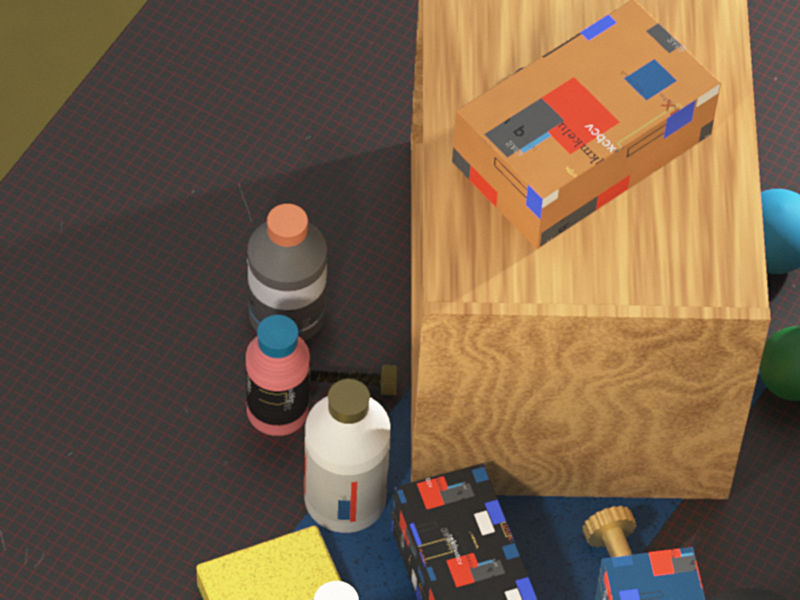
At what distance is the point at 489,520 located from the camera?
7.723 ft

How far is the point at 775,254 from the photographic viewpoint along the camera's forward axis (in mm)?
2516

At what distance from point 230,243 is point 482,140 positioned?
38.0cm

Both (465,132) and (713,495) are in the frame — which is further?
(713,495)

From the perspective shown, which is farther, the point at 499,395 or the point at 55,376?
the point at 55,376

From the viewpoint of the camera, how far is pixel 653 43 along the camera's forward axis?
7.500 feet

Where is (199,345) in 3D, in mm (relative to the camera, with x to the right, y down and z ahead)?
(-155, 35, 2508)

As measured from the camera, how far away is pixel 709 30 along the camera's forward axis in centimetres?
237.4

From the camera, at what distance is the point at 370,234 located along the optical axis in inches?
101.18

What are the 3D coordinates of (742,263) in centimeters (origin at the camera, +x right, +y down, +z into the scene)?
(23.9, -2.5, 226.2)

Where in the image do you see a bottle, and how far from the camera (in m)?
[277, 377], 2.400 m

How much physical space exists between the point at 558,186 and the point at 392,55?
482 mm

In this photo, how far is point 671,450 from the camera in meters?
2.387

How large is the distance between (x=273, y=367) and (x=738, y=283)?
36.4 centimetres

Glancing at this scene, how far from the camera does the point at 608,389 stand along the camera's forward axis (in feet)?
7.595

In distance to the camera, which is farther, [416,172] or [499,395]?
[416,172]

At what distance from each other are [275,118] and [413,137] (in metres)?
0.117

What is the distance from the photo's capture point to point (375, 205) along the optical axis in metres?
2.585
